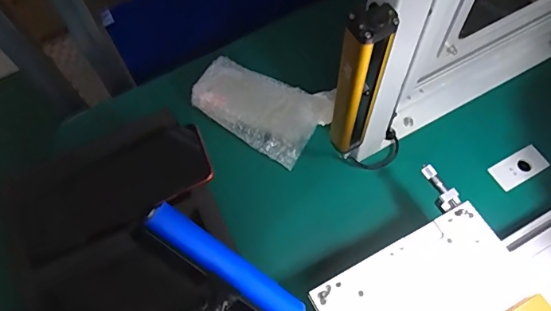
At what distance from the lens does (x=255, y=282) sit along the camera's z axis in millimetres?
381

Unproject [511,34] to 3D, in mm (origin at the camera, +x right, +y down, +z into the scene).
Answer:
(314, -161, 594)

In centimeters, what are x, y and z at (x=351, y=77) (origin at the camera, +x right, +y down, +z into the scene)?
(6.4, -6.5, 37.5)

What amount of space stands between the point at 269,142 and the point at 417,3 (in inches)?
11.50

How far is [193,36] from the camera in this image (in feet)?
2.64

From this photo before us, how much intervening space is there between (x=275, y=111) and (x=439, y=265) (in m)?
0.30

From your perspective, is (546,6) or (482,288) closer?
(482,288)

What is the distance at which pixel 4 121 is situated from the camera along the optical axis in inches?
38.67

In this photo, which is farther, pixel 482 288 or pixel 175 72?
pixel 175 72

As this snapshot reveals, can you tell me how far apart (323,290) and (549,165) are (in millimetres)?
376

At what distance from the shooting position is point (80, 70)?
0.79 meters

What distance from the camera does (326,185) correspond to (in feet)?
1.98

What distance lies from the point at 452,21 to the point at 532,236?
251 millimetres

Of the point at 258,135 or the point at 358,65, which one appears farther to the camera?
the point at 258,135

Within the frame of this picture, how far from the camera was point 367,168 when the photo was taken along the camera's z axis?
0.60m

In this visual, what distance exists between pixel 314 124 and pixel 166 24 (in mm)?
332

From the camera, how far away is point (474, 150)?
2.024 feet

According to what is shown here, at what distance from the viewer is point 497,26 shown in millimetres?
565

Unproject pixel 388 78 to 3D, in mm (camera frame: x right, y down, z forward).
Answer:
(117, -80, 463)

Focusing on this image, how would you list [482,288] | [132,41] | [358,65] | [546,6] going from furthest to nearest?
[132,41] → [546,6] → [482,288] → [358,65]

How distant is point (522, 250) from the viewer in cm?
47.6

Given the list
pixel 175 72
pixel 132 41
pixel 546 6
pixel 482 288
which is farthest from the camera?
pixel 132 41

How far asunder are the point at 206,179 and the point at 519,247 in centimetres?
34.3
